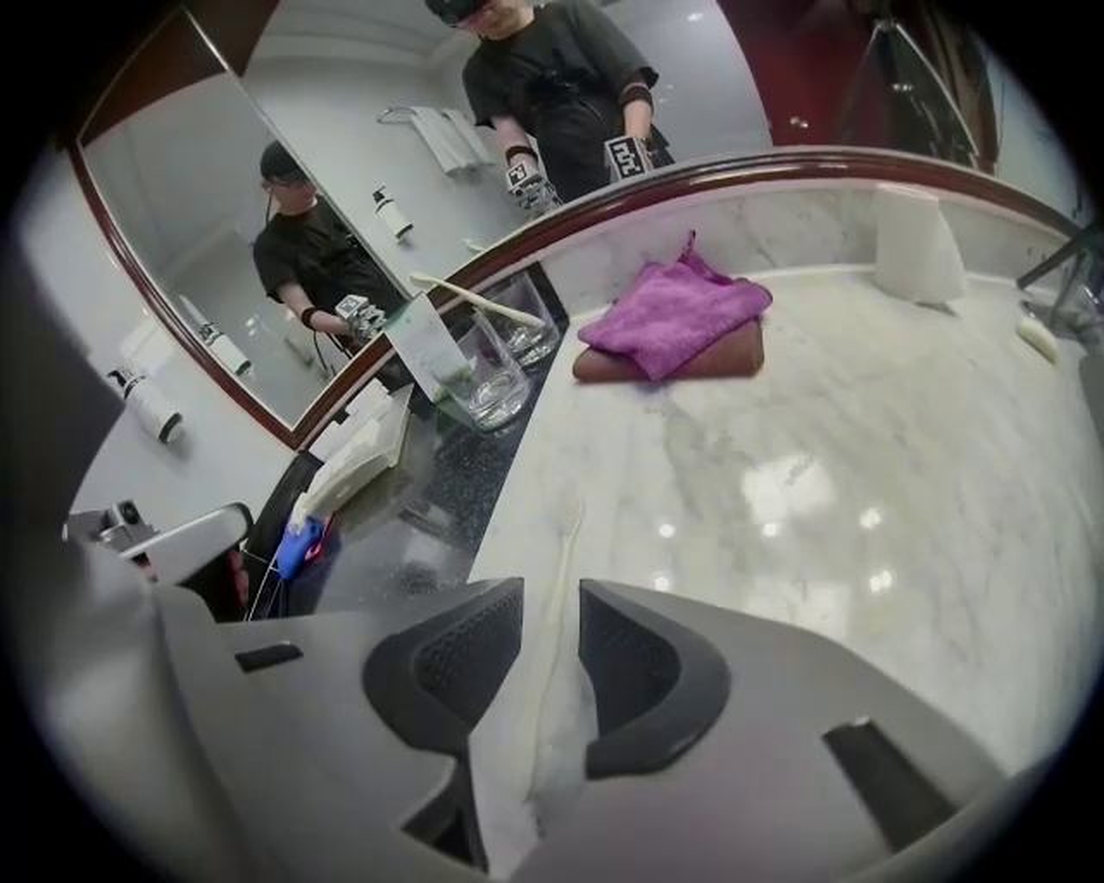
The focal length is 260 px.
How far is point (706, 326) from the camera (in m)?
0.170
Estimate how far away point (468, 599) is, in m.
0.084
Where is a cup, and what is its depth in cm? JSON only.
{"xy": [489, 385], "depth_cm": 24.4}
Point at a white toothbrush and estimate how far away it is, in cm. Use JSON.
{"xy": [520, 318], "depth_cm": 29.0}
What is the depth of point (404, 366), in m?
0.421
